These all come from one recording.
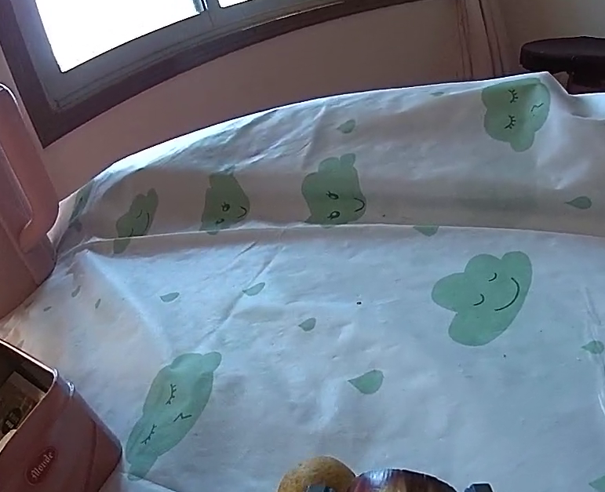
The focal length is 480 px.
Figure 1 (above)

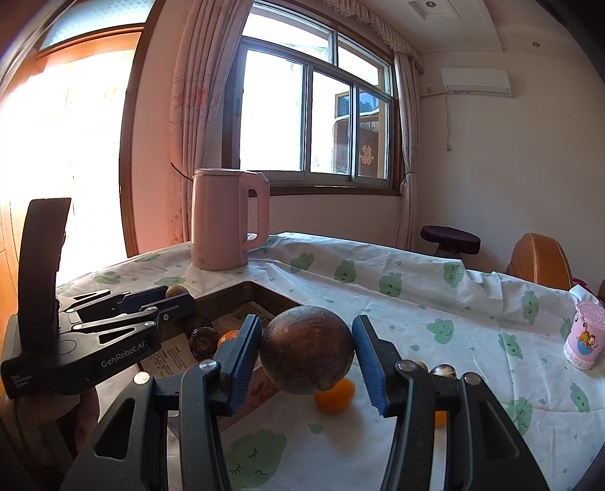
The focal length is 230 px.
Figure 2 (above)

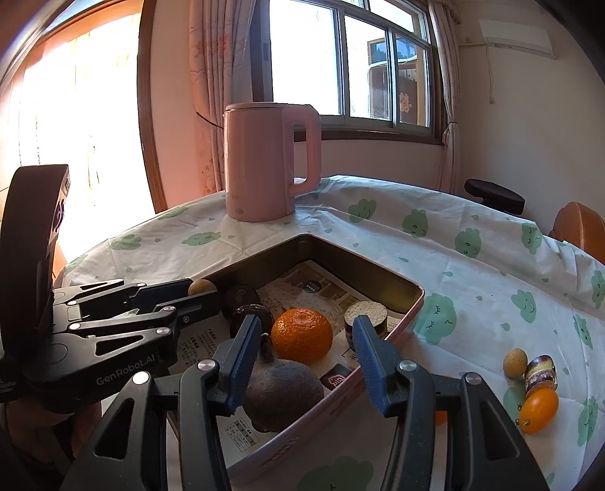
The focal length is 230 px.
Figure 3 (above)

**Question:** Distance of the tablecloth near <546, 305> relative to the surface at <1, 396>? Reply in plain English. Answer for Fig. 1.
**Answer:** Best guess: 32.9 centimeters.

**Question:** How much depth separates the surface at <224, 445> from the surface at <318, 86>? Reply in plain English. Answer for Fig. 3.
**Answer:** Roughly 100.5 centimeters farther from the camera.

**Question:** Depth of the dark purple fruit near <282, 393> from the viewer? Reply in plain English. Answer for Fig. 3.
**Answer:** It's 10.1 centimeters away.

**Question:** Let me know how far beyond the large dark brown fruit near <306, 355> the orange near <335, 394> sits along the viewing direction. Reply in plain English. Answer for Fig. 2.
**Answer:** About 7.6 centimeters further away.

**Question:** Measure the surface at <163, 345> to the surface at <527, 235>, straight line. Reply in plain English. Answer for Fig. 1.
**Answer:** Looks like 20.1 centimeters.

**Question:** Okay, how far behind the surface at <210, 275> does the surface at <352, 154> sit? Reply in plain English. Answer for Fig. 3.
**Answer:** Depth difference is 115.0 centimeters.

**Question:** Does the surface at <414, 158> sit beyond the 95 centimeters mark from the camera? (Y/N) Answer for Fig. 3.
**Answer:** Y

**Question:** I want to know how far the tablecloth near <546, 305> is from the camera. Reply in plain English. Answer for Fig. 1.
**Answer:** Its depth is about 18.5 centimeters.

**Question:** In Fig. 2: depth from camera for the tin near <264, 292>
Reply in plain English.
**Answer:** Looks like 32.3 centimeters.

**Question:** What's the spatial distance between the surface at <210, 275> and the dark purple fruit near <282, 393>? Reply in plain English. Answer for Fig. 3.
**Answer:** It's about 13.2 centimeters.

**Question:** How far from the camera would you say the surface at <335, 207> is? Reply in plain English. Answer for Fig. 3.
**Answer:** Approximately 41.6 centimeters.

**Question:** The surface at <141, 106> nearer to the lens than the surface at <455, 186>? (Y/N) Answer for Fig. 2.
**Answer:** Y

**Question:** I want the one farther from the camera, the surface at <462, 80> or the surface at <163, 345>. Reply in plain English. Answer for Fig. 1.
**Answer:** the surface at <462, 80>

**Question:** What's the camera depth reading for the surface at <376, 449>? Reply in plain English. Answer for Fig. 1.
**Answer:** 15.1 centimeters, roughly.

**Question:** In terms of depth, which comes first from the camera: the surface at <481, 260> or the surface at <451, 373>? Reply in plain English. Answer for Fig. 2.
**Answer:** the surface at <451, 373>

